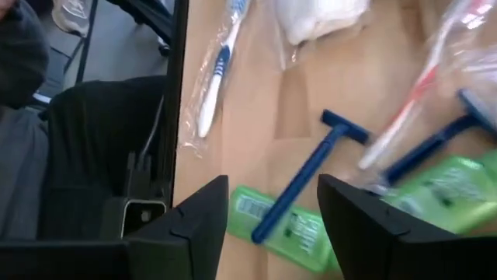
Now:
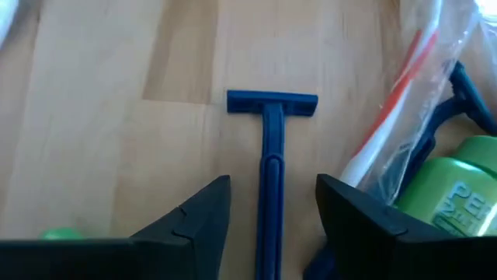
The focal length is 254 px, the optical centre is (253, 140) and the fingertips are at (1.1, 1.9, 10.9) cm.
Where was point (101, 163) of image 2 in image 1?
[258, 177]
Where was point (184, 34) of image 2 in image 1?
[291, 99]
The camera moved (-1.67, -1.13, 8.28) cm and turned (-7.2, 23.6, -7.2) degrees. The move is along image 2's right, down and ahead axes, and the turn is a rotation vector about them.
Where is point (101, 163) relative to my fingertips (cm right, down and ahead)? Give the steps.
Same point in image 1: (258, 177)
Lens distortion: small
Without the rotation = (258, 177) rotated by (7.2, -23.6, 7.2) degrees = (145, 140)
Disparity in x = 145 − 101 = 44 px
Pixels from centre = 145 − 253 = -108 px
Depth = (focal length × move right − pixels from centre × move ahead) / disparity = (254 × (-1.67) − (-108) × 8.28) / 44 = (-424.18 − (-894.24)) / 44 = 470.06 / 44 = 10.7 cm
Right of the camera = (x − centre x) × depth / focal length = (101 − 253) × 10.7 / 254 = -6.4 cm
Down from the camera = (y − centre y) × depth / focal length = (163 − 140) × 10.7 / 254 = 1.0 cm
From the fingertips = (right, down, depth) − fingertips = (-6.4, 1.0, 10.7) − (1.1, 1.9, 10.9) = (-7.5, -0.9, -0.2) cm
Between the fingers? no
